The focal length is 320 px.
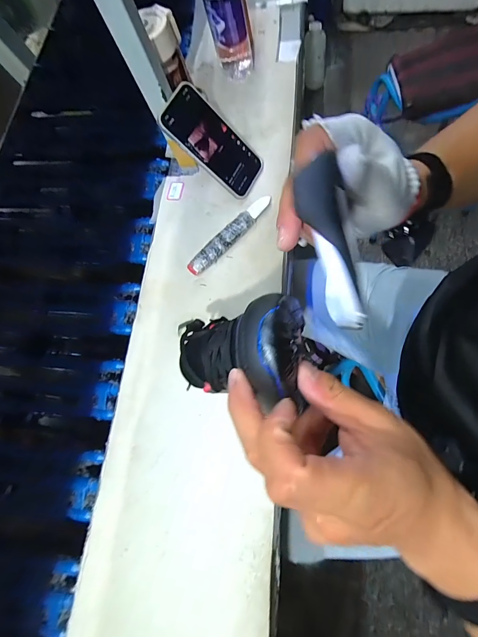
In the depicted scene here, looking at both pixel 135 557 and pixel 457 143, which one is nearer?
pixel 457 143

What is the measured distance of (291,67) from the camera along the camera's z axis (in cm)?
58.4

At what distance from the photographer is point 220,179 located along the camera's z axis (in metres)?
0.491

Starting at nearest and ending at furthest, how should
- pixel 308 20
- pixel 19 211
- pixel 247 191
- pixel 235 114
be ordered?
pixel 247 191 → pixel 235 114 → pixel 19 211 → pixel 308 20

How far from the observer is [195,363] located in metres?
0.313

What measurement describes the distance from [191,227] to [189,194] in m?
0.065

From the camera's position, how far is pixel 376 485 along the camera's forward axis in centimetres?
15.1

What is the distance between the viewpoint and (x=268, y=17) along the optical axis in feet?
2.076

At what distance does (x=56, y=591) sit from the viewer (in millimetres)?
473

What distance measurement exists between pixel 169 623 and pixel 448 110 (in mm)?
1094

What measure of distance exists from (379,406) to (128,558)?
0.377 m

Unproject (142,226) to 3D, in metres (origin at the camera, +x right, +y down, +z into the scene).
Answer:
(-0.184, -0.180, 0.632)

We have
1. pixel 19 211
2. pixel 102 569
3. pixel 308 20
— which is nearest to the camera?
pixel 102 569

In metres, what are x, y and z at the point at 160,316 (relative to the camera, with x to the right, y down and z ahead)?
(-0.114, -0.005, 0.488)

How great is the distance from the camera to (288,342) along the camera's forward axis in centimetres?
18.7

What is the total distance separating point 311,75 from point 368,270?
4.278 ft

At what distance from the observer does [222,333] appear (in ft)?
0.937

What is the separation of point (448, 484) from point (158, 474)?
0.348 m

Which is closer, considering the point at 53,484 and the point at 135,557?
the point at 135,557

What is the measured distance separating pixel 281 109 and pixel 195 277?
1.121 ft

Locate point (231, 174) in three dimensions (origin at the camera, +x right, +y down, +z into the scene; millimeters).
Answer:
(-11, -225, 492)

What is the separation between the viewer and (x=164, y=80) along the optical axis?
0.433 m
